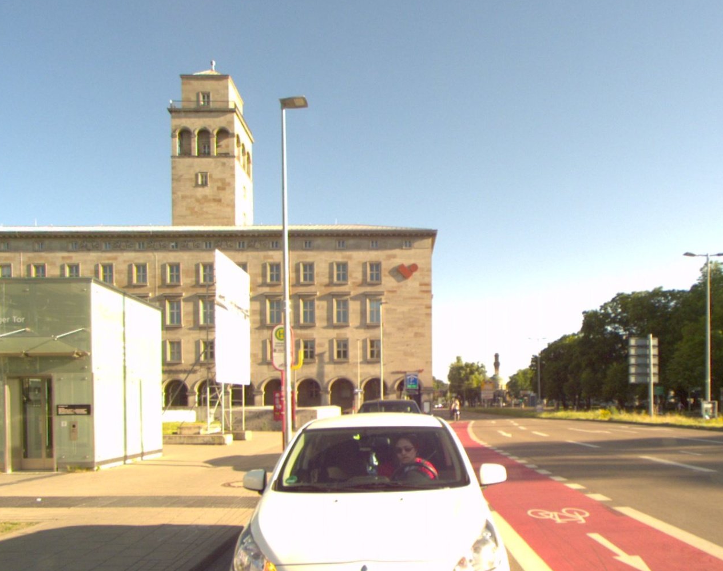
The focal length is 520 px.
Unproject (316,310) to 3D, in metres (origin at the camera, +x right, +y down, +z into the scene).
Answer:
(-4.60, 2.91, 57.46)

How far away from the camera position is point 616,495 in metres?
7.89

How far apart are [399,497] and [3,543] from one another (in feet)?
17.3

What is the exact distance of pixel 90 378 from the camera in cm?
1173

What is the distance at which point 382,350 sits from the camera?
55.9 metres

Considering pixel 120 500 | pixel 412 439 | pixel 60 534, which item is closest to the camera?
pixel 412 439

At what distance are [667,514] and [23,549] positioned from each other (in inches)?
323

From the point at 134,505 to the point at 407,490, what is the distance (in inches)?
226

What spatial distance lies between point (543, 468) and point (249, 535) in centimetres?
1021

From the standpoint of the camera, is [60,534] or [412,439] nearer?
[412,439]

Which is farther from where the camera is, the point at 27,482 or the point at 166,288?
the point at 166,288

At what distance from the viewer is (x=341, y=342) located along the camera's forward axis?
204ft

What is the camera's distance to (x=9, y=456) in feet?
38.0

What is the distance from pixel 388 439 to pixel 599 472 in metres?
8.65

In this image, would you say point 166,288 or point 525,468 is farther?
point 166,288

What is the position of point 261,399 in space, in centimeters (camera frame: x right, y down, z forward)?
(-1061, 1221, 5582)

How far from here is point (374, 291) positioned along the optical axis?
2252 inches

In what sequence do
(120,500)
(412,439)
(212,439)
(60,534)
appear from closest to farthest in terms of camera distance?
(412,439) < (60,534) < (120,500) < (212,439)

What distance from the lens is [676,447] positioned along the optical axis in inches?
577

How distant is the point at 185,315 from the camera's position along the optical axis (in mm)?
58235

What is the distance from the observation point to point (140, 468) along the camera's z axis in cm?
1254

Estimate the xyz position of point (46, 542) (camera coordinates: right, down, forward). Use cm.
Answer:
(-371, 301, 597)

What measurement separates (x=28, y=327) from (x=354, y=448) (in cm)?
1083
